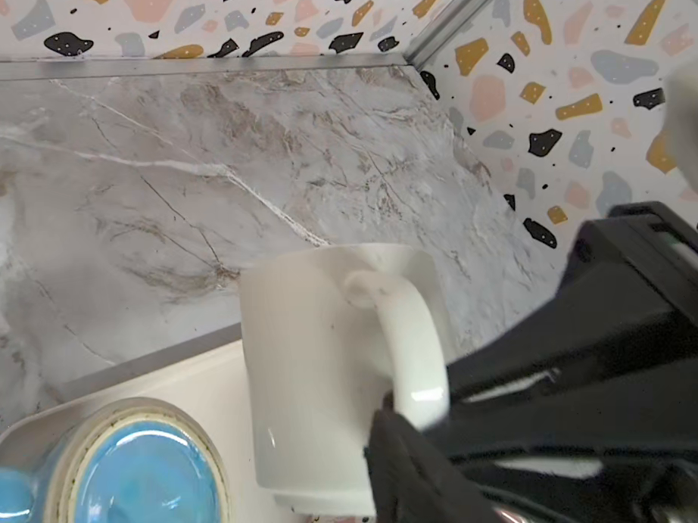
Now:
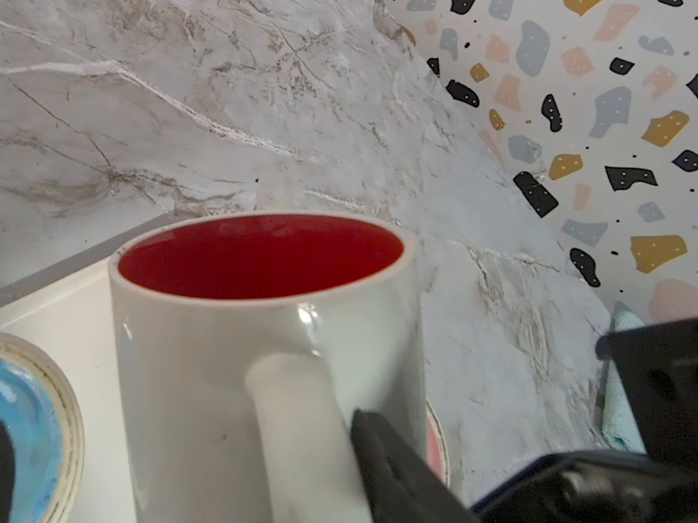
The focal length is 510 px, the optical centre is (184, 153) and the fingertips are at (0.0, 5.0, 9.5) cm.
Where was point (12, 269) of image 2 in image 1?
[132, 346]
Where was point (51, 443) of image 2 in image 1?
[212, 517]
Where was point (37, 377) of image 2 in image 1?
[201, 449]
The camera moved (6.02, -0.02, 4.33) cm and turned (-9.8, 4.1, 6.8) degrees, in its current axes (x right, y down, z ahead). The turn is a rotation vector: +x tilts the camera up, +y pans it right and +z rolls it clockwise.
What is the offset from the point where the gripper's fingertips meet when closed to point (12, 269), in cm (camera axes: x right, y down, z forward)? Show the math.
Same point in image 1: (132, 346)
Lens distortion: small
Corrected for the turn = (132, 346) rotated by (9.8, -4.1, -6.8) degrees = (116, 259)
Disparity in x = 116 - 12 = 104 px
Pixels from centre = 116 - 184 = -68 px
Depth = (focal length * move right - pixels from centre * move ahead) / disparity = (510 * 6.02 - (-68) * 4.33) / 104 = (3070.2 - (-294.44)) / 104 = 3364.64 / 104 = 32.4 cm
Right of the camera ~ -10.9 cm
Down from the camera ~ 6.9 cm
From the fingertips = (right, down, depth) - fingertips = (-10.9, 6.9, 32.4) - (0.0, 5.0, 9.5) = (-10.9, 1.9, 22.9) cm
If I closed now, would that point be between the fingertips? no
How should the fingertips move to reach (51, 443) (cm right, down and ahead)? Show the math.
Same point in image 1: (212, 517)
Lens distortion: small
Corrected for the turn = (212, 517) rotated by (9.8, -4.1, -6.8) degrees = (208, 395)
Disparity in x = 208 - 51 = 157 px
Pixels from centre = 208 - 184 = 24 px
Depth = (focal length * move right - pixels from centre * move ahead) / disparity = (510 * 6.02 - 24 * 4.33) / 157 = (3070.2 - 103.92) / 157 = 2966.28 / 157 = 18.9 cm
Right of the camera ~ -4.9 cm
Down from the camera ~ 10.0 cm
From the fingertips = (right, down, depth) - fingertips = (-4.9, 10.0, 18.9) - (0.0, 5.0, 9.5) = (-4.9, 5.0, 9.4) cm
If I closed now, would that point be between the fingertips? no
